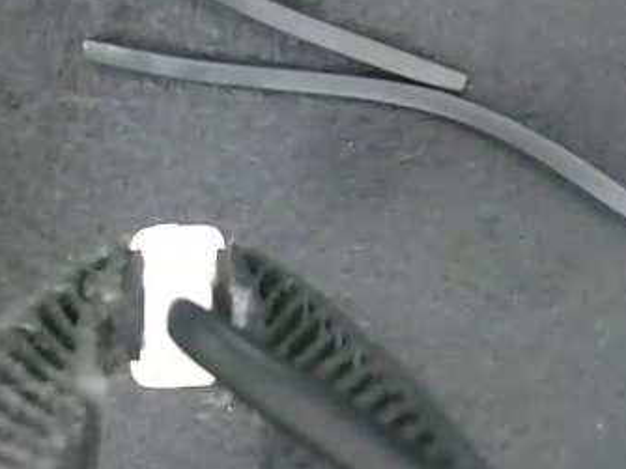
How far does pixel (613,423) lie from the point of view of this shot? Roughly 20.6 centimetres
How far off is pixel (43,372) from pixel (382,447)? Roughly 4.0 centimetres
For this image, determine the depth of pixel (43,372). Roughly 9.9 centimetres
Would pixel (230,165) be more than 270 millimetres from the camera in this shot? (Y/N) N
